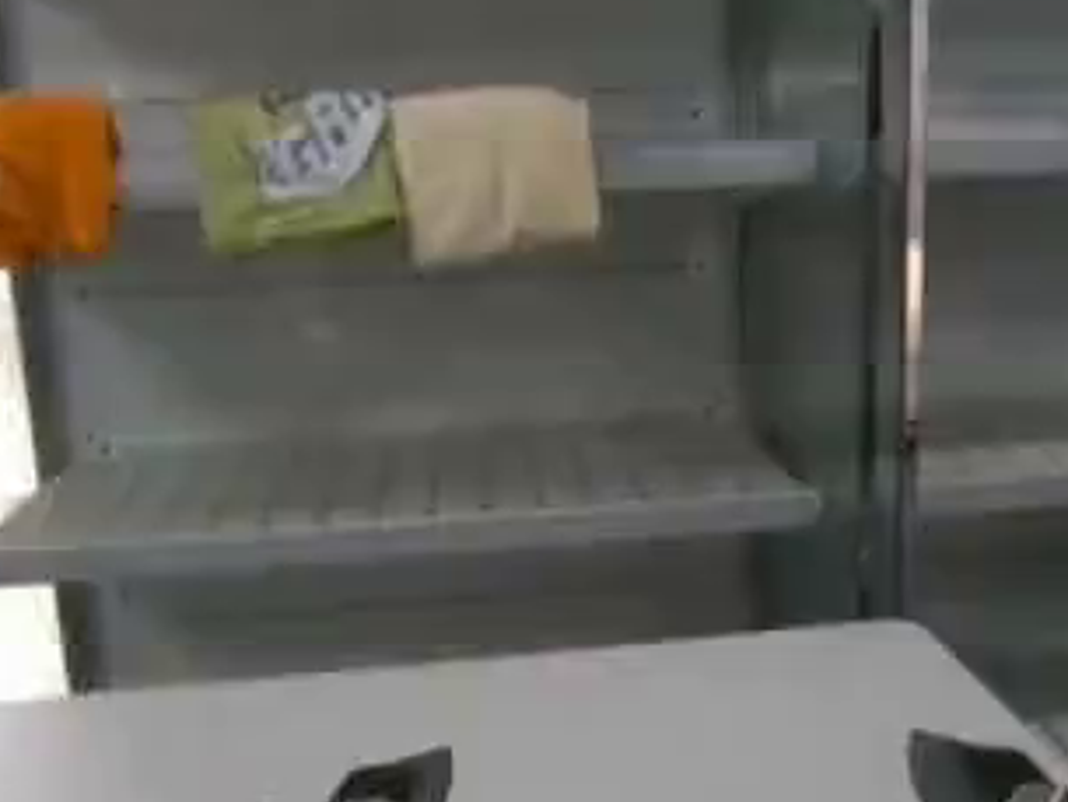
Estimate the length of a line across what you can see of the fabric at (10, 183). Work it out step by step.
True size ~ 15.6 cm
Edge pixels: (10, 96), (10, 267)
Size in the image = 267 - 96 = 171 px
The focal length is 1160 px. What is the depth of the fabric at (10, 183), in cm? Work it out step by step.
Distance from the camera = focal length * true size / size in the image = 1160 * 15.6 / 171 = 105.8 cm
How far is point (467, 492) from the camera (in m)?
1.307
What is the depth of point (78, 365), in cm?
147.8
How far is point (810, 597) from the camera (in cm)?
137.4
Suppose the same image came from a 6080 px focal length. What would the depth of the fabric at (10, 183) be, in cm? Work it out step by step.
Distance from the camera = focal length * true size / size in the image = 6080 * 15.6 / 171 = 554.7 cm
